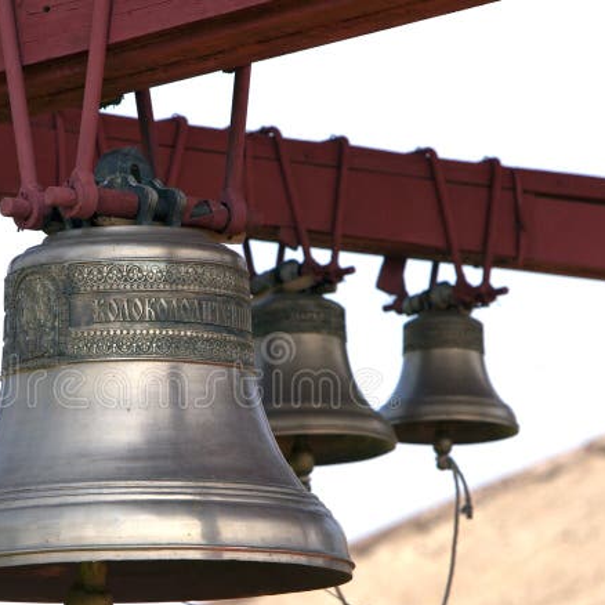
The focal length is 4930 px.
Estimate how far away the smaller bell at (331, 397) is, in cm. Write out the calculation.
Edges: (279, 292), (348, 463)
Real size ≈ 38.1 cm
Apparent size = √((348 − 279)² + (463 − 292)²) = 184 px
Distance from the camera = focal length × real size / apparent size = 4930 × 38.1 / 184 = 1020.8 cm
